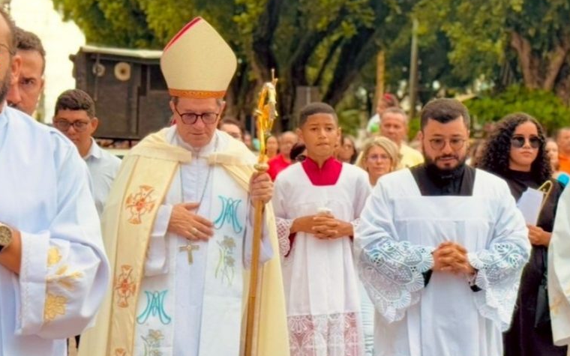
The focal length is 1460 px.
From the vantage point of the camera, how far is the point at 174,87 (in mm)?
7108

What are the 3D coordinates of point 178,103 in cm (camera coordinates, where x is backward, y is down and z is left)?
(-714, -37, 52)

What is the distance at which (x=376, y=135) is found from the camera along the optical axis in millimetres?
11706

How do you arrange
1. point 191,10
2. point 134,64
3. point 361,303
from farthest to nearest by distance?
point 191,10 > point 134,64 > point 361,303

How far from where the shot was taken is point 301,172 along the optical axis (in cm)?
905

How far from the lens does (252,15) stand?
1334 inches

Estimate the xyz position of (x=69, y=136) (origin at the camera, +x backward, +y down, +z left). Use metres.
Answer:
(-8.27, -0.24, 1.22)

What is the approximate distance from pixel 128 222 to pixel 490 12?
950 inches

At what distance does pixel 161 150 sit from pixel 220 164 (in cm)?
30

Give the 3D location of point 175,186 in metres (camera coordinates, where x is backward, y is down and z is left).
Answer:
(-7.06, 0.04, 0.53)

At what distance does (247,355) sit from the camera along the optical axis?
7.09 metres

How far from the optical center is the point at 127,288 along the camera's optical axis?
6970 mm

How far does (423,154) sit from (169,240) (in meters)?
1.30

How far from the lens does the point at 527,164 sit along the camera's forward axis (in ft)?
27.7

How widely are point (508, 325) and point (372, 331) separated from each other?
2974 millimetres

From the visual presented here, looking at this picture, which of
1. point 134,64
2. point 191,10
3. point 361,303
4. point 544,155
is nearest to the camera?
point 544,155

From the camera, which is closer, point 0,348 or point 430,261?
point 0,348

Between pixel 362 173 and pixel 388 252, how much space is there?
2.33 m

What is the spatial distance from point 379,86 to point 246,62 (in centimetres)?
931

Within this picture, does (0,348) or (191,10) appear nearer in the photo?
(0,348)

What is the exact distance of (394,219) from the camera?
23.0 ft

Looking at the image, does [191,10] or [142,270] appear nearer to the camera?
[142,270]

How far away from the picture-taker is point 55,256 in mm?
4391
